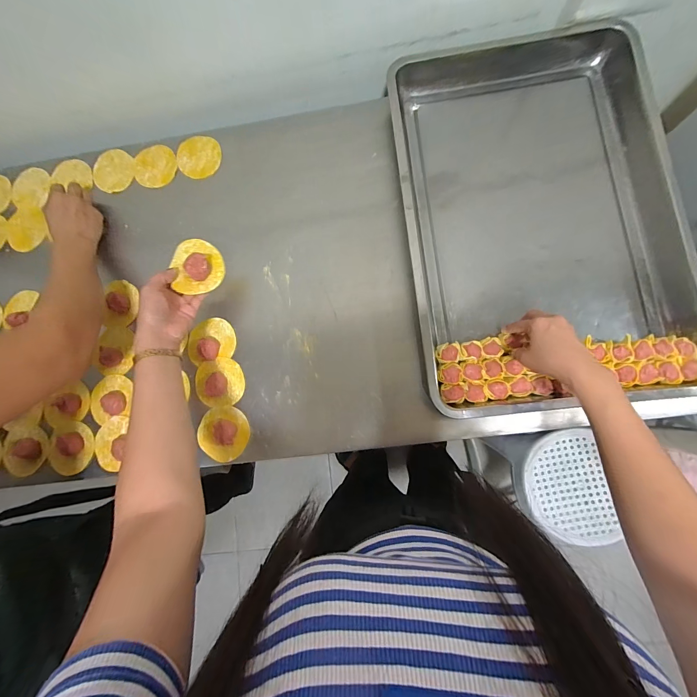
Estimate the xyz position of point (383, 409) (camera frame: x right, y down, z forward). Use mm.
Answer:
(56, 96, 517)

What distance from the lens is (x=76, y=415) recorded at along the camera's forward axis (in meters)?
0.543

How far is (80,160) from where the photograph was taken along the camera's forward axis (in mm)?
610

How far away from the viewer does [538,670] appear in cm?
15.7

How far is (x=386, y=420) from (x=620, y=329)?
0.377m

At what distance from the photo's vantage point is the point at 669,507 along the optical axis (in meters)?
0.278

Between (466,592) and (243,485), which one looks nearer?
(466,592)

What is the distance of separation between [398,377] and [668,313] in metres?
0.406

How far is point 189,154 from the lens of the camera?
0.601 meters

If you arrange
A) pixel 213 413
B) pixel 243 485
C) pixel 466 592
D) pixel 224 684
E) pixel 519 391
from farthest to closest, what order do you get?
pixel 243 485, pixel 213 413, pixel 519 391, pixel 466 592, pixel 224 684

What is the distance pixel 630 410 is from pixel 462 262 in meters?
0.305

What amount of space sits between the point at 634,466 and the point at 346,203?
0.508m

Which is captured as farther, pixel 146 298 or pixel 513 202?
pixel 513 202

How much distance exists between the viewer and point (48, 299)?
0.429 metres

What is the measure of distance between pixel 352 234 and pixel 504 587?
1.598 feet

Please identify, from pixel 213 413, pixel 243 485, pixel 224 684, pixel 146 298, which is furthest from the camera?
pixel 243 485

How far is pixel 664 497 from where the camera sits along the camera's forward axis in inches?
11.16

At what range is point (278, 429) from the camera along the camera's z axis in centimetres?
52.2

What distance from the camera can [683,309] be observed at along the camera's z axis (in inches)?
18.33

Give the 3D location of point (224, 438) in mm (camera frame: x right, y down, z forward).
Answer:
(-194, 140, 508)

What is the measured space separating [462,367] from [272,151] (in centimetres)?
49.9

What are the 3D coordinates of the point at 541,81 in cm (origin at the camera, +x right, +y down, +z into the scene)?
(35.6, -49.3, 60.2)

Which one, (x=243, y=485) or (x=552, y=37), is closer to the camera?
(x=552, y=37)
